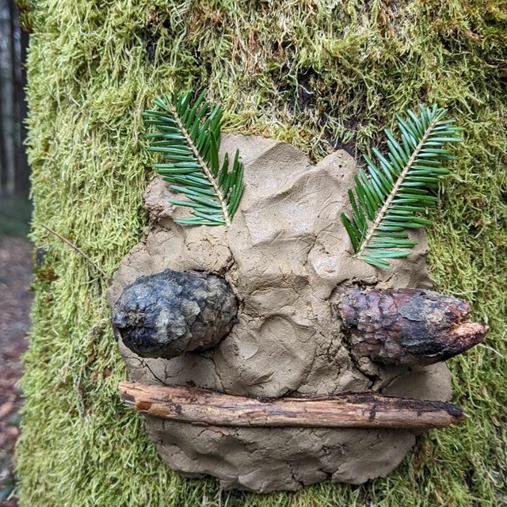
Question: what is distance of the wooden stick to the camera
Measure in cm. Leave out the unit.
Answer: 27.7

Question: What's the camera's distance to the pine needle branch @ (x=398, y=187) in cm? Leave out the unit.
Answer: 29.2

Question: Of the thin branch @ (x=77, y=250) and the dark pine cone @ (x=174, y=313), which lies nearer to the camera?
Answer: dark pine cone

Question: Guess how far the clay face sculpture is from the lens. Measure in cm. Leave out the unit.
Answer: 28.1

